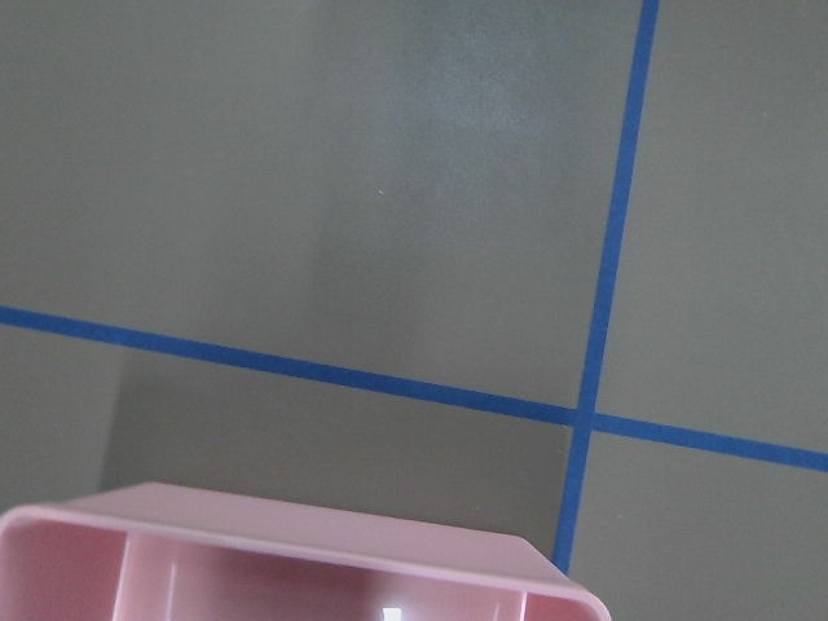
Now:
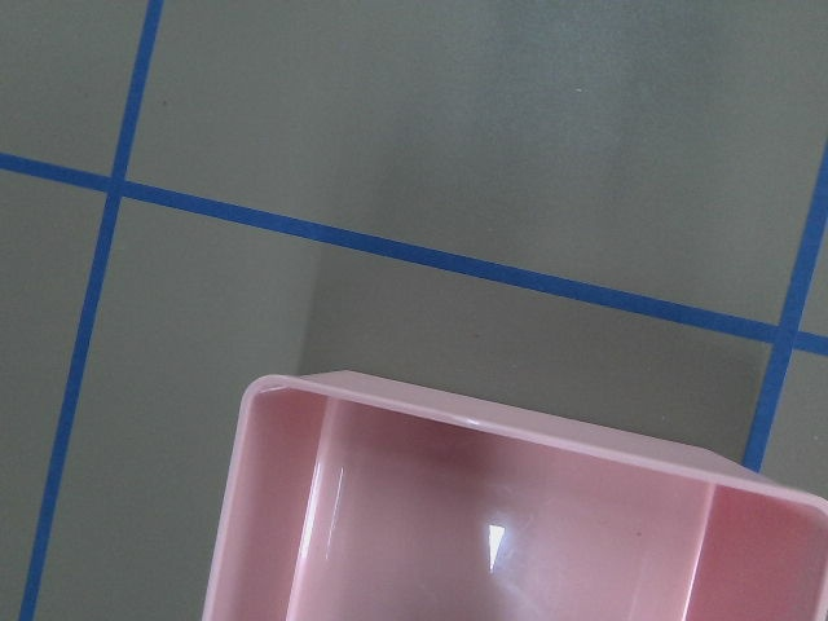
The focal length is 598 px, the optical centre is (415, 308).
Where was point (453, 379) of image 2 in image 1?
[267, 484]
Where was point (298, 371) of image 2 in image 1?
[95, 487]
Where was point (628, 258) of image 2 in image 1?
[434, 350]
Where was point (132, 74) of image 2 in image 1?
out of view
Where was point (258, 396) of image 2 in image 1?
[8, 533]
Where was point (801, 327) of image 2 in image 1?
[597, 409]
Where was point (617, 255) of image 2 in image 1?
[424, 348]
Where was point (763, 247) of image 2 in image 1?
[557, 335]
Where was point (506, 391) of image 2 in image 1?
[322, 492]
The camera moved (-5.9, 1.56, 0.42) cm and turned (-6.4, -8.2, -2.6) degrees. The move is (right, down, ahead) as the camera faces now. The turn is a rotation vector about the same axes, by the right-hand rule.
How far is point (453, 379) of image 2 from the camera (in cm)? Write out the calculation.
Match in image 1: (267, 484)
Lens distortion: small
Corrected for the turn = (267, 484) rotated by (6.4, 8.2, 2.6) degrees = (352, 405)
Disparity in x = 352 - 453 = -101 px
Pixels from centre = 352 - 415 = -63 px
Depth = (focal length * move right - pixels from centre * move ahead) / disparity = (598 * (-5.9) - (-63) * 0.42) / (-101) = (-3528.2 - (-26.46)) / (-101) = -3501.74 / (-101) = 34.7 cm
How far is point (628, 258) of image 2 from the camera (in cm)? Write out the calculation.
Match in image 1: (434, 350)
Lens distortion: small
Corrected for the turn = (434, 350) rotated by (6.4, 8.2, 2.6) degrees = (520, 286)
Disparity in x = 520 - 628 = -108 px
Pixels from centre = 520 - 415 = 105 px
Depth = (focal length * move right - pixels from centre * move ahead) / disparity = (598 * (-5.9) - 105 * 0.42) / (-108) = (-3528.2 - 44.1) / (-108) = -3572.3 / (-108) = 33.1 cm
